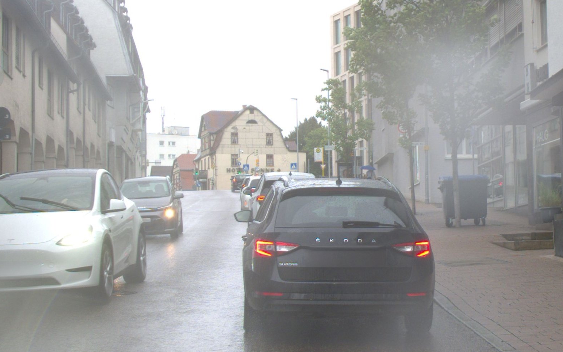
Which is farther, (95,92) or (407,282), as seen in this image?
(95,92)

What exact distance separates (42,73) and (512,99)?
1987 cm

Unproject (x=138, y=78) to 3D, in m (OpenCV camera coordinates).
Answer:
(-8.82, -5.97, 76.38)

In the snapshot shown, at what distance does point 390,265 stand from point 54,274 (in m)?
5.09

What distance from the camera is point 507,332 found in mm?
11635

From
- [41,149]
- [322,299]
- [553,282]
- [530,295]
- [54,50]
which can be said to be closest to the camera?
[322,299]

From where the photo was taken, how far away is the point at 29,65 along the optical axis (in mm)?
42120

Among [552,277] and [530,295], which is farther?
[552,277]

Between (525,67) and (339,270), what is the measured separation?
22682 mm

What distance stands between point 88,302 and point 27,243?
98 centimetres

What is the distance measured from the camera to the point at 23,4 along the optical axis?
41.1 m

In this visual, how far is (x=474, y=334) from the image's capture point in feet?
35.7

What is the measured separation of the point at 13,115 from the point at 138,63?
39.3 meters

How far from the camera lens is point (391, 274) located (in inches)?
410

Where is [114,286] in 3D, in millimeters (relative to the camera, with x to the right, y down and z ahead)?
(-1942, 1265, 14307)

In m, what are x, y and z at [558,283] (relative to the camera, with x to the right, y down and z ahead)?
(3.53, 1.35, 15.60)

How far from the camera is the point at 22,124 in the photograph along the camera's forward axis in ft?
135

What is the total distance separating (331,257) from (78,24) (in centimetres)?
5256

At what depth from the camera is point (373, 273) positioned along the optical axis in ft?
34.3

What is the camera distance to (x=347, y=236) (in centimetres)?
1045

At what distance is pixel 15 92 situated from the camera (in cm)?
3909

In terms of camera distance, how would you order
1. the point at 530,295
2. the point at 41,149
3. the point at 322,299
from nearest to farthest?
the point at 322,299 → the point at 530,295 → the point at 41,149
